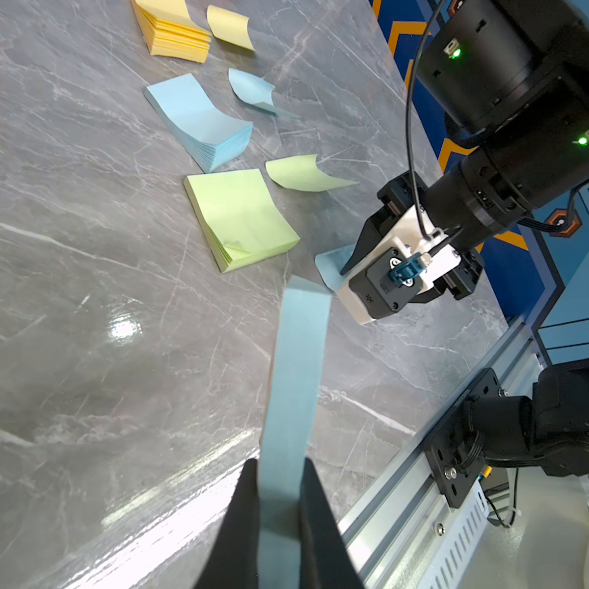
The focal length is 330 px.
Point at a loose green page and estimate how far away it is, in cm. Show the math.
Position in the image: (303, 173)
Opposite edges: (309, 154), (313, 191)
Size in the image = √((313 - 309)² + (191 - 154)²) = 37 px
Actual size ≈ 4.1 cm
Depth = focal length · actual size / size in the image = 330 · 4.1 / 37 = 36.6 cm
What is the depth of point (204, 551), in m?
0.201
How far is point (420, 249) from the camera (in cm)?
24.5
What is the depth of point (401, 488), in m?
0.314
